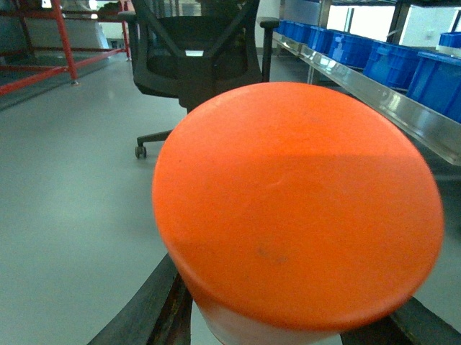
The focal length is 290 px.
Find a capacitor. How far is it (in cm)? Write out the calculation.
Location: (295, 202)
Edge pixels: (241, 87), (353, 329)
Size in the image = √((353 − 241)² + (329 − 87)²) = 267 px
Physical size ≈ 6.1 cm
Depth = focal length × physical size ÷ size in the image = 290 × 6.1 ÷ 267 = 6.6 cm
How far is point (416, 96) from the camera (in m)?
1.027
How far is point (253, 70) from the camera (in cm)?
105.1
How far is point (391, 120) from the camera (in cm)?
109.4
